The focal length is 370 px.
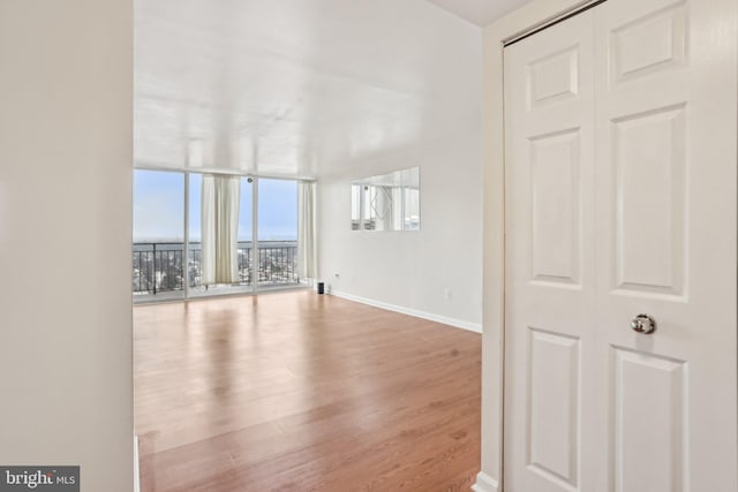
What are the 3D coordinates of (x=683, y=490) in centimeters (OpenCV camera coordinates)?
(95, 74, 112)

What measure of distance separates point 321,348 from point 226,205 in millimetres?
4296

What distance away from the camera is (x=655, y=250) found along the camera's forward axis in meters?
1.18

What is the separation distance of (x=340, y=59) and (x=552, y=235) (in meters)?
1.89

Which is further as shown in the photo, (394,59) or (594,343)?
(394,59)

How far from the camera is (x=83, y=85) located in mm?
1104

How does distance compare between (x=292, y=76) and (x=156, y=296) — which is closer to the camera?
(x=292, y=76)

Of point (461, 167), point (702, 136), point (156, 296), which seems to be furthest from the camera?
point (156, 296)

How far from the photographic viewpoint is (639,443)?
1.21 metres

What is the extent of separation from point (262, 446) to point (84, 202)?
1598mm

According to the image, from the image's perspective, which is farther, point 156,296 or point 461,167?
point 156,296

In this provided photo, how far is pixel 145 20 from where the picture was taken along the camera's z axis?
2.06m

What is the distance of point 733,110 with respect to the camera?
1.01 metres

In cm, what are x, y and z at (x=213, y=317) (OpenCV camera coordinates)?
(-229, 105, 546)

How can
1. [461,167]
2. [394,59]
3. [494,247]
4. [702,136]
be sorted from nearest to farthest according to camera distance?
1. [702,136]
2. [494,247]
3. [394,59]
4. [461,167]

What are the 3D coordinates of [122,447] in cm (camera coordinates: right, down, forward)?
(-84, 69, 126)

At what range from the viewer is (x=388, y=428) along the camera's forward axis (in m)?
2.28

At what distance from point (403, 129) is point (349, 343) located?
2.54 meters

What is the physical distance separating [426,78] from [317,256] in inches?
215

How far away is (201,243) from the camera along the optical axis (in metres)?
6.87

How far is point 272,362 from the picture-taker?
11.5 feet

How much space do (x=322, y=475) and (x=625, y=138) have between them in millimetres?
1943

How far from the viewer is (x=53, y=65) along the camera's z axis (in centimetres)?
106
